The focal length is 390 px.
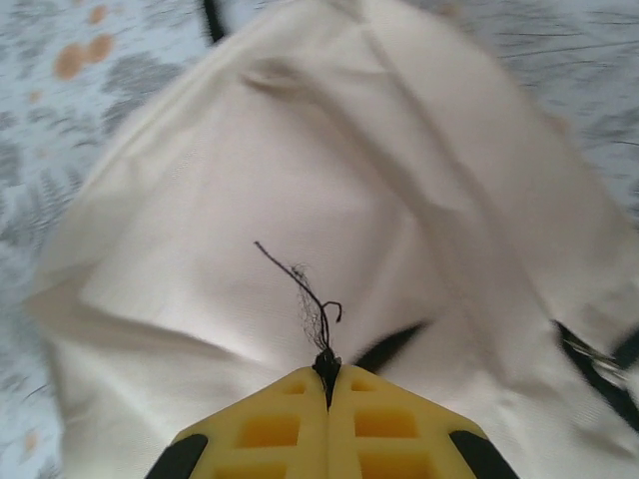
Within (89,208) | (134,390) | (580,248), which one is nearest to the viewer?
(580,248)

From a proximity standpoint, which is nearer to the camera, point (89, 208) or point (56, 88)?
point (89, 208)

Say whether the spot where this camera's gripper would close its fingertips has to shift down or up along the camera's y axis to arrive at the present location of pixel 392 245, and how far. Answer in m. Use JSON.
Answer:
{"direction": "up", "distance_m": 0.032}

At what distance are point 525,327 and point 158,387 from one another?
217 mm

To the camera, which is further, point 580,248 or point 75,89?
point 75,89

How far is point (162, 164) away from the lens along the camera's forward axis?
0.870ft

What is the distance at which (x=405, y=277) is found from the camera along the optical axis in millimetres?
226

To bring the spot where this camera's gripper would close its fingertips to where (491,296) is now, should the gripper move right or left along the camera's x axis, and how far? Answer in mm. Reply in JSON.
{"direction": "right", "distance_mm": 94}

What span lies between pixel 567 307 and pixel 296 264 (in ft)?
0.501

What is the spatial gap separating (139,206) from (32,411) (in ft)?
0.751

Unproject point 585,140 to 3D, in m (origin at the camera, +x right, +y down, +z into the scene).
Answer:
(0.153, -0.057, 0.223)

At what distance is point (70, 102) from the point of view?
0.377 meters

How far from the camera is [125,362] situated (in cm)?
24.0

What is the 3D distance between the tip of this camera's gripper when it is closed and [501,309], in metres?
0.158

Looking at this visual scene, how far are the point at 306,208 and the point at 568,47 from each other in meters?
0.187

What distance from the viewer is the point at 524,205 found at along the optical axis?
8.65 inches

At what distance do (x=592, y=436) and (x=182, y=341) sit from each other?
0.232 meters

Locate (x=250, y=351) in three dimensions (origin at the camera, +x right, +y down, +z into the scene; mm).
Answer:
(-43, 67, 232)

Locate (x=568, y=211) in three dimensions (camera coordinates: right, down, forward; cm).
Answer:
(13.7, -1.6, 21.5)

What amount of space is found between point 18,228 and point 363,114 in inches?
14.03

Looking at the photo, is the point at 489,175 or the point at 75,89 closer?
the point at 489,175

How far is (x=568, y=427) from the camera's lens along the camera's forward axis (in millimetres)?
198

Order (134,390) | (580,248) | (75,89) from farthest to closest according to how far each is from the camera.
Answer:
(75,89) → (134,390) → (580,248)

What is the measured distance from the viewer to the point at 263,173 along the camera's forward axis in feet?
0.831

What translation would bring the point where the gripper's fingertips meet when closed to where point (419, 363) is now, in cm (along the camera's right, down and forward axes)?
(5.3, 3.4, 12.4)

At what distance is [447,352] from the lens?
8.61 inches

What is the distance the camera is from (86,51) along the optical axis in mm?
380
